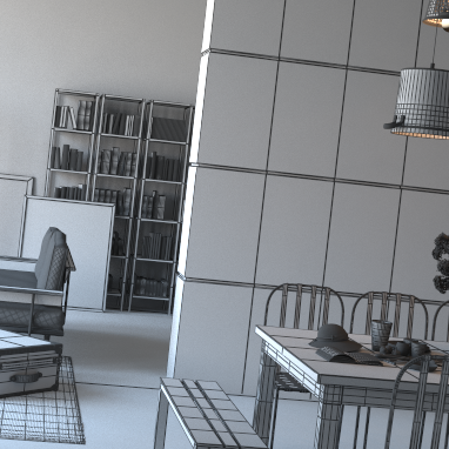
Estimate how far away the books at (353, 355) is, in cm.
466.2
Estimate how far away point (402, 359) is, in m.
4.825
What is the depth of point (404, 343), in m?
5.128
